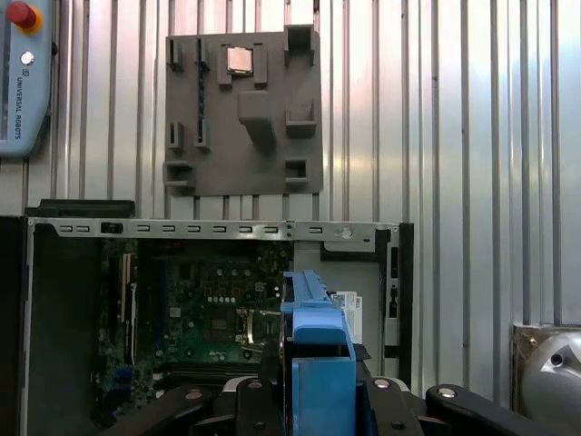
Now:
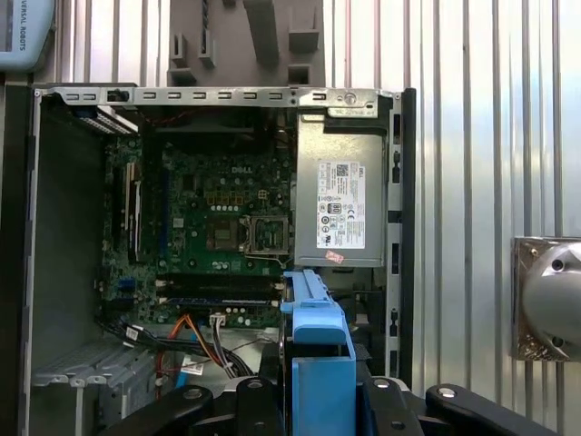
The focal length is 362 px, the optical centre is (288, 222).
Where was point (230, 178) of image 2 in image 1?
[227, 268]
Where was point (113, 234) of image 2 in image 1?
[110, 326]
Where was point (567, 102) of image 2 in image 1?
[566, 186]
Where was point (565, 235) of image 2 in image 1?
[564, 323]
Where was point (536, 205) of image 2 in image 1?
[535, 291]
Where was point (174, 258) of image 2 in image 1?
[171, 347]
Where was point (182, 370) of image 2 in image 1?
out of view
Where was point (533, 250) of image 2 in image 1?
[532, 339]
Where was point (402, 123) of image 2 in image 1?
[400, 254]
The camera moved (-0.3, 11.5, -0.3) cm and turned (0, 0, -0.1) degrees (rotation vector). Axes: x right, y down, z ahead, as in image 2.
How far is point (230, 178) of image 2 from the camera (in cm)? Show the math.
Same point in image 1: (227, 268)
Lens distortion: small
Without the rotation = (227, 268) rotated by (0, 0, 0.1) degrees = (227, 268)
Shift in y = 268 − 178 = 90 px
Pixels from centre = 268 − 222 = 46 px
Depth = (focal length × move down − pixels from centre × move ahead) ÷ shift = (362 × 11.5 − 46 × (-0.3)) ÷ 90 = (4163 − (-13.8)) ÷ 90 = 4176.8 ÷ 90 = 46.4 cm
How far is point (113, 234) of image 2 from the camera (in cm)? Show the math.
Same point in image 1: (110, 326)
Lens distortion: small
Without the rotation = (110, 326) rotated by (0, 0, 0.1) degrees = (110, 326)
Shift in y = 326 − 234 = 92 px
Pixels from centre = 326 − 222 = 104 px
Depth = (focal length × move down − pixels from centre × move ahead) ÷ shift = (362 × 11.5 − 104 × (-0.3)) ÷ 92 = (4163 − (-31.2)) ÷ 92 = 4194.2 ÷ 92 = 45.6 cm
